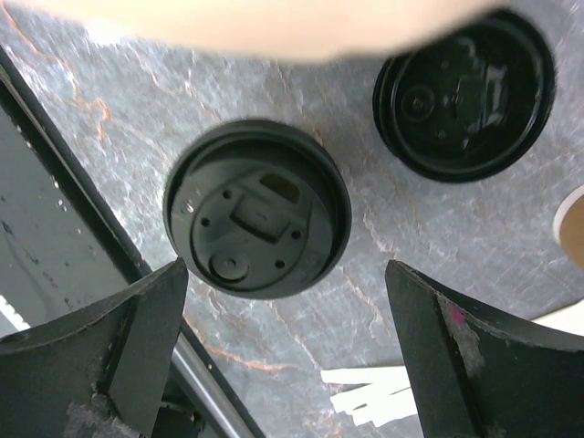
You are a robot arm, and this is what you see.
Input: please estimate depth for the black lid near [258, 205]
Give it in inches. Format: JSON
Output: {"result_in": 5.9}
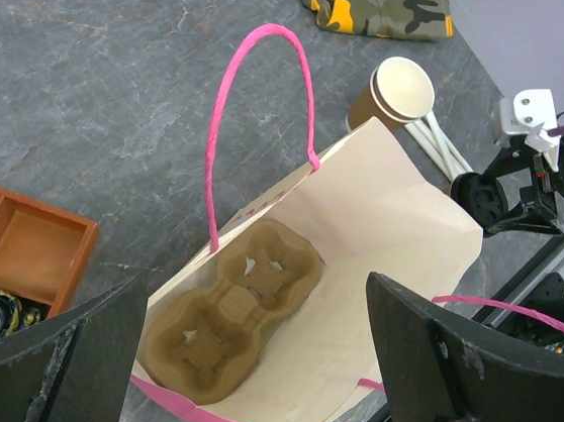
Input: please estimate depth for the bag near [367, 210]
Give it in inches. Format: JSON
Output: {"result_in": 12.9}
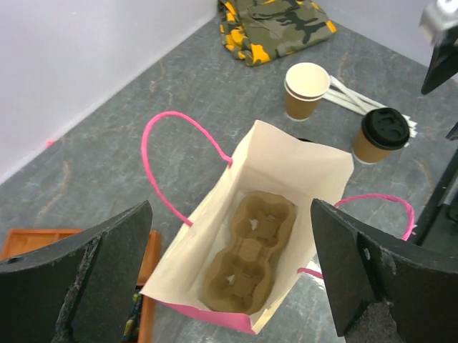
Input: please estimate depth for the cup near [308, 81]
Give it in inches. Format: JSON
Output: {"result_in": 22.0}
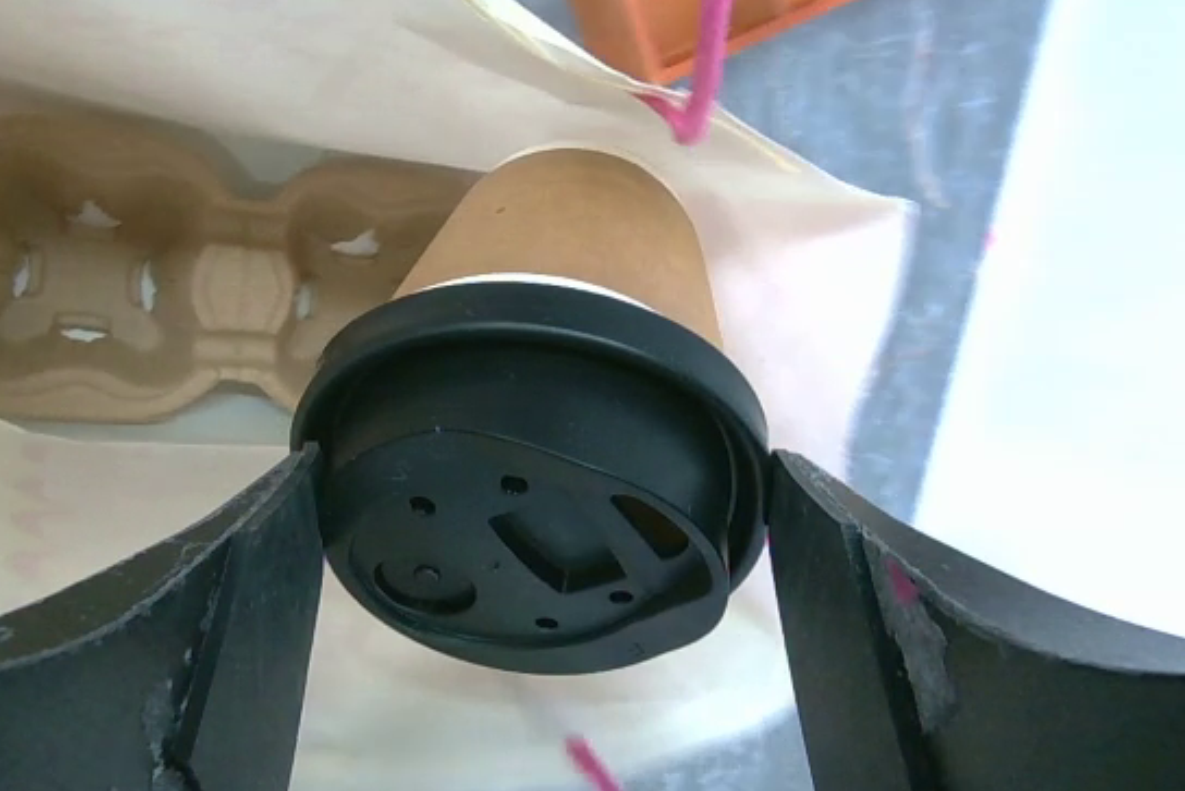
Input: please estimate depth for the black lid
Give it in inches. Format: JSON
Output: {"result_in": 4.8}
